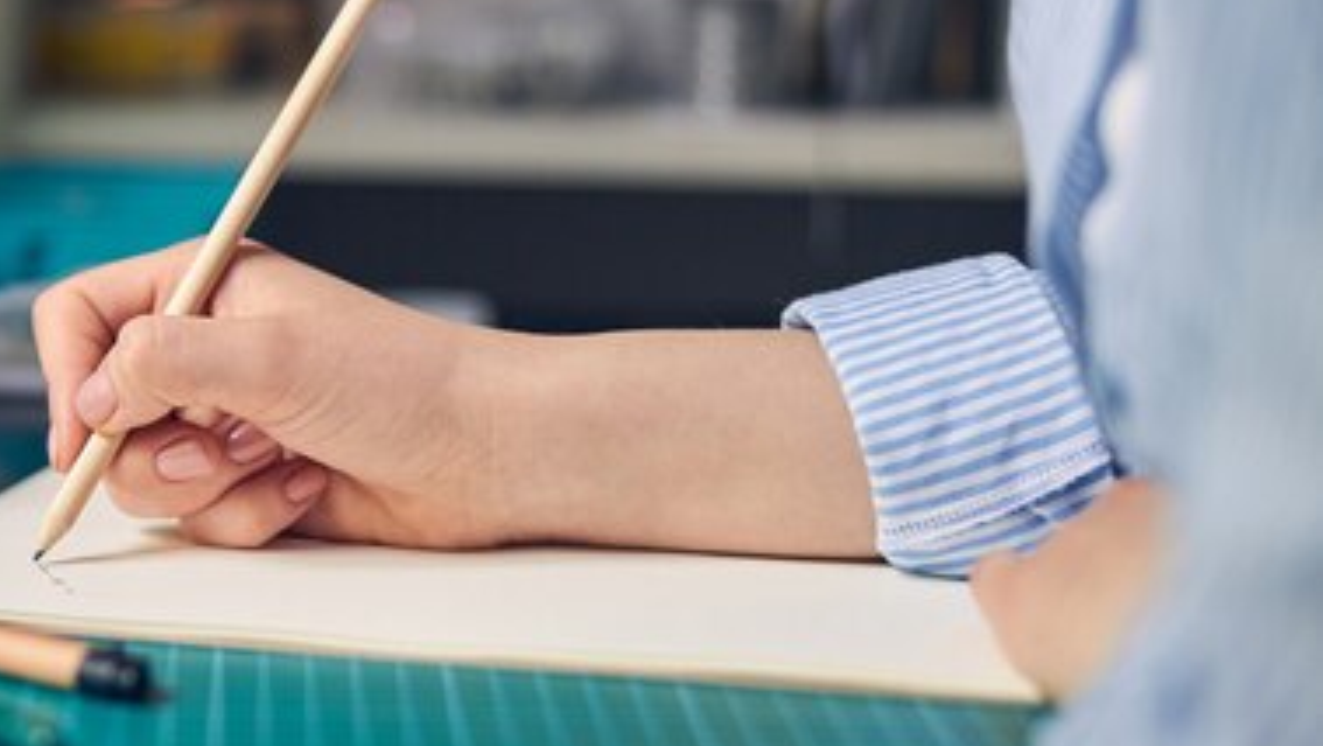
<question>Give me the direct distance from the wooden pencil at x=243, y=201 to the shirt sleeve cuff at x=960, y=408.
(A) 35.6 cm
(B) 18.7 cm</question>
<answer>(B)</answer>
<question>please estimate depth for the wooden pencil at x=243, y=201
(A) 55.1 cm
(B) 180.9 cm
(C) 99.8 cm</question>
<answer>(C)</answer>
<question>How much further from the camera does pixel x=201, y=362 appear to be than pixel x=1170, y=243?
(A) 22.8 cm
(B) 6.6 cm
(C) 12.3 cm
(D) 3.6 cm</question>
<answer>(A)</answer>
